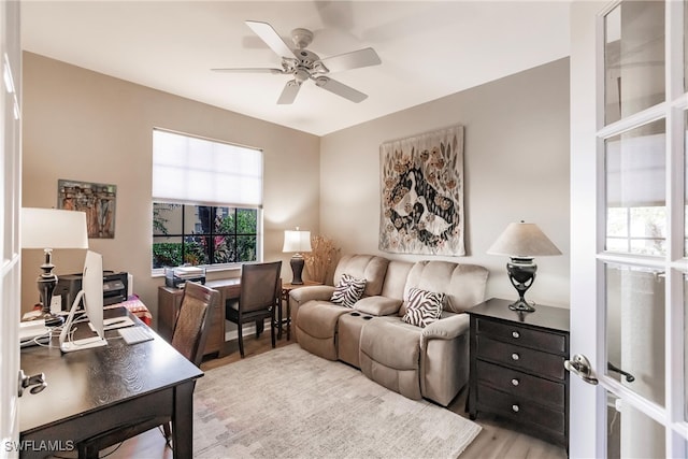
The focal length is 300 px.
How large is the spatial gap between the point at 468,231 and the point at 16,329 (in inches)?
126

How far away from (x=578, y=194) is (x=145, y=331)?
7.01 ft

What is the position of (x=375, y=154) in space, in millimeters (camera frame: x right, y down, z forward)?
(421, -1000, 4051)

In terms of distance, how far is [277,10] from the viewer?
2047 millimetres

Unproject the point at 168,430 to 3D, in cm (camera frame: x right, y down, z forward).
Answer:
(-109, 125, 189)

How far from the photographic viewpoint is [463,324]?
2402mm

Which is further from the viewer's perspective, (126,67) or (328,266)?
(328,266)

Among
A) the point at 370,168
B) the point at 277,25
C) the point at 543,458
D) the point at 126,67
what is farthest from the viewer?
the point at 370,168

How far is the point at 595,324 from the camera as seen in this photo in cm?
88

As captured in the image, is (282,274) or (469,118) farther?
(282,274)

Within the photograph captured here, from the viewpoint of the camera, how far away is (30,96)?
2.58 metres

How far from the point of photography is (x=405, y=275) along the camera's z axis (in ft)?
11.2

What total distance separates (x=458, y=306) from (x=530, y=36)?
2280 mm

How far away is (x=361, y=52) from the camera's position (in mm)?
1946

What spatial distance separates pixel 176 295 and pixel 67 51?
2.28 m

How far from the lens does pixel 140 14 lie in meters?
2.08

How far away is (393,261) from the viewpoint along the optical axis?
3.67 metres

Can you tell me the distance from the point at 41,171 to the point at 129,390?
261 cm

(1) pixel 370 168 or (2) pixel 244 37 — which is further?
(1) pixel 370 168

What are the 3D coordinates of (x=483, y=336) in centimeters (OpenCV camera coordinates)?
(101, 78, 221)

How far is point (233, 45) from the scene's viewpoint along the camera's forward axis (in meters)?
2.43

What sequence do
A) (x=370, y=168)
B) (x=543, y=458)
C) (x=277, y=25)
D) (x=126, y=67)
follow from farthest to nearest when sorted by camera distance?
(x=370, y=168), (x=126, y=67), (x=277, y=25), (x=543, y=458)

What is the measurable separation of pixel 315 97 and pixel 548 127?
2293mm
